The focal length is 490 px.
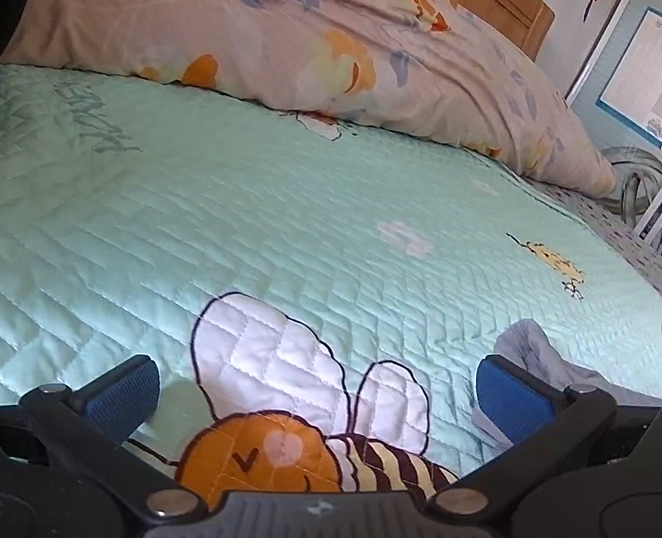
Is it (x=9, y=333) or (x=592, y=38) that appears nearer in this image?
(x=9, y=333)

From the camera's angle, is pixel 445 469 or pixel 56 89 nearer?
pixel 445 469

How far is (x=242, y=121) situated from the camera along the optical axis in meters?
0.444

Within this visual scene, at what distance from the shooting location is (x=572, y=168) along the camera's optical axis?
1.153 m

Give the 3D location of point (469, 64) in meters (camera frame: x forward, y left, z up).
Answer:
(0.793, -0.246, 0.355)

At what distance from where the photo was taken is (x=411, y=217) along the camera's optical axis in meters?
0.436

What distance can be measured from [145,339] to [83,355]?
0.091ft

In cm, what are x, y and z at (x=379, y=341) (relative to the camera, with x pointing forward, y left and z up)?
(25.5, -2.5, -3.8)

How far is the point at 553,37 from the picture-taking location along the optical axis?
1.938 metres

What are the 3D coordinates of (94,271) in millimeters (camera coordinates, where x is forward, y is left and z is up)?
(196, 101, -2)

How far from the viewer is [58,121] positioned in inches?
11.15

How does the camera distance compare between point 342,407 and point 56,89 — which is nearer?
point 342,407

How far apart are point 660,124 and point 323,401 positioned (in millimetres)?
2547

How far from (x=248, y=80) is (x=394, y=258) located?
27.2 centimetres

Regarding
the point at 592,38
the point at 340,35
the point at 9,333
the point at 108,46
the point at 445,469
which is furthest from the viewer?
the point at 592,38

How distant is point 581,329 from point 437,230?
0.166 m

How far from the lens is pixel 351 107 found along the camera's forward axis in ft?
1.938

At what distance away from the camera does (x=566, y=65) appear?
2167 mm

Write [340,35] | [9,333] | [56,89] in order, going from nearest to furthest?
[9,333] → [56,89] → [340,35]

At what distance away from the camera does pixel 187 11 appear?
0.435 metres

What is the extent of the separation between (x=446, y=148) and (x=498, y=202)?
0.177 m

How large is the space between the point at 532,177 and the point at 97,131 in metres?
0.992

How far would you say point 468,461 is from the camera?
20.7 centimetres
